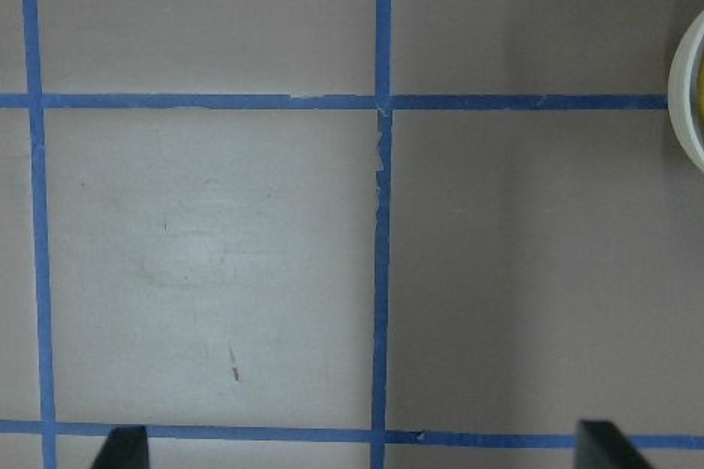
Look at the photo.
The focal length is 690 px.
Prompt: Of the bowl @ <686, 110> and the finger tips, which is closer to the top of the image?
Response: the bowl @ <686, 110>

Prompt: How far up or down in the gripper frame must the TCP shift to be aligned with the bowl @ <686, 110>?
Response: up: 7.5 cm

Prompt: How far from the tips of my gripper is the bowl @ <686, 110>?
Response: 33.6 cm

